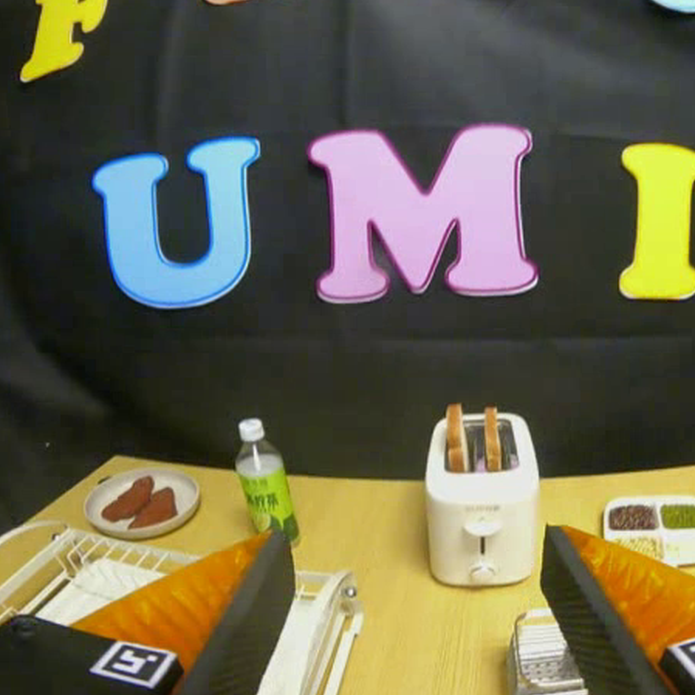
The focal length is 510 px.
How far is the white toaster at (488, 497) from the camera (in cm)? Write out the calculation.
Real size ≈ 11.8 cm
Edge pixels: (424, 497), (539, 497)
Size in the image = 539 − 424 = 115 px
Distance from the camera = focal length × real size / size in the image = 510 × 11.8 / 115 = 52.3 cm
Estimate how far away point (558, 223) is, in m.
0.763
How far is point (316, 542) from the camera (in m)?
0.629
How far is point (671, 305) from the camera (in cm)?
80.6
